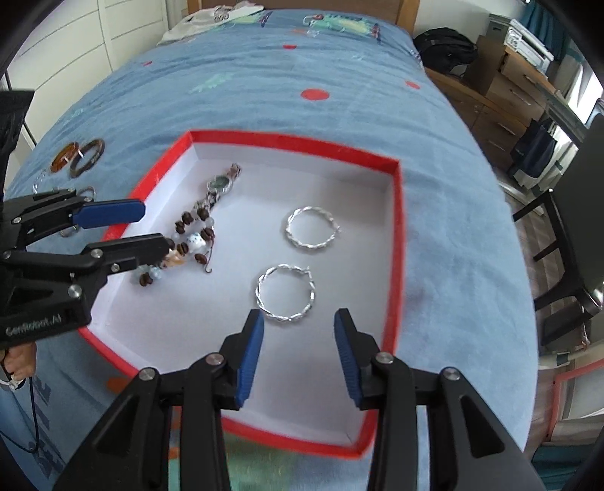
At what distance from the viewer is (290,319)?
0.143 m

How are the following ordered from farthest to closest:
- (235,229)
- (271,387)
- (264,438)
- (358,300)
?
(235,229), (358,300), (271,387), (264,438)

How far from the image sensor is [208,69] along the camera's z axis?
1.178 ft

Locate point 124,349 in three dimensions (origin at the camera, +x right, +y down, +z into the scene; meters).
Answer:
(-0.130, 0.071, 0.126)

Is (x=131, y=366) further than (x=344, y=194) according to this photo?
No

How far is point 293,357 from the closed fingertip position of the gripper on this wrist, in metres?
0.027

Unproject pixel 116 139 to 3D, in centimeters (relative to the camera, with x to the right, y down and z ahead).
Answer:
(-27.4, -17.4, 23.5)

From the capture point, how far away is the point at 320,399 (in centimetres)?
11.9

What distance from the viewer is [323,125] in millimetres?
241

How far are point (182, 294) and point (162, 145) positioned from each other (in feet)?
0.639

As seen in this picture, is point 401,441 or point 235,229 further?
point 235,229

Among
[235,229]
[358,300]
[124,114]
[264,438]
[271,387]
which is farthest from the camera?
[124,114]

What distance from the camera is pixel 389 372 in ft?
0.223

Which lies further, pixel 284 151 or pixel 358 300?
pixel 284 151

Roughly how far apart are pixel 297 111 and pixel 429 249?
228 millimetres

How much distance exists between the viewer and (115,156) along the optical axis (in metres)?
0.214

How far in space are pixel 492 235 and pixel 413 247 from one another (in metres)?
0.125

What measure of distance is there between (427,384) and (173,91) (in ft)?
1.664

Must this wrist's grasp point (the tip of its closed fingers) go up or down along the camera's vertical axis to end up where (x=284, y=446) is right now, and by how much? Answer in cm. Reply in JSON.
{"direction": "down", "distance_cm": 4.9}

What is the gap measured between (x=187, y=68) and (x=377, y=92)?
0.435 m

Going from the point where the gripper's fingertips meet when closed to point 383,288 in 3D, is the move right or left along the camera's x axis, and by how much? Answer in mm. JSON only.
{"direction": "right", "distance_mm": 56}

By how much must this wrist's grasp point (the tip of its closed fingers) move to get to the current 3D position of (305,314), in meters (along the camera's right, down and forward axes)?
(0.003, 0.001, 0.015)

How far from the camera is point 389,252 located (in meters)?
0.147

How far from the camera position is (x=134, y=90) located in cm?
33.5

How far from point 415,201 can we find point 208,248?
0.591 ft

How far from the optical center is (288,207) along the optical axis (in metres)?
0.186

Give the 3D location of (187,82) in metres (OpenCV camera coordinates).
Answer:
(-0.217, -0.337, 0.323)
